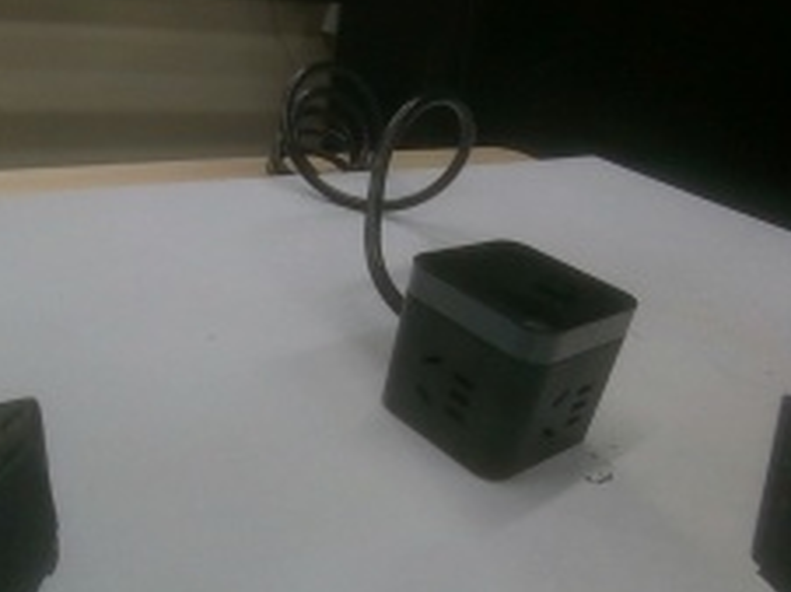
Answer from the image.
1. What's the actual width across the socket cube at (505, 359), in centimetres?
Around 7.2 cm.
